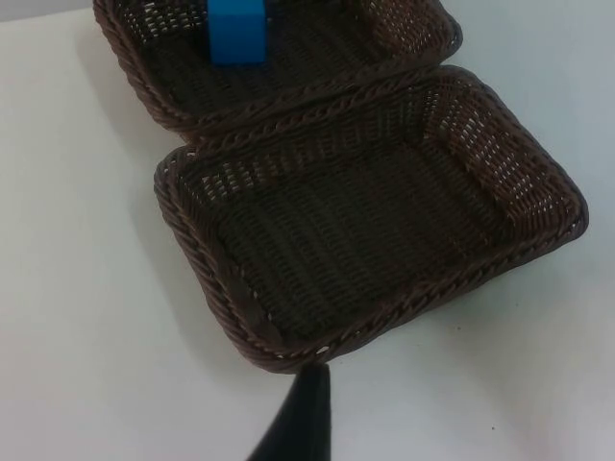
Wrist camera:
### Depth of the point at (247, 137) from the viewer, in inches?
Around 17.9 in

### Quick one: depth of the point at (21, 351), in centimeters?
Around 41.0 cm

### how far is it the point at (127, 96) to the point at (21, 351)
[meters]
Around 0.252 m

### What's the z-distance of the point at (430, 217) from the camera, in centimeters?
Around 49.3 cm

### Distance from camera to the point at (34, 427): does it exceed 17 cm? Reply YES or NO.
YES

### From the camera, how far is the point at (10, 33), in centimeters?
Around 57.5 cm

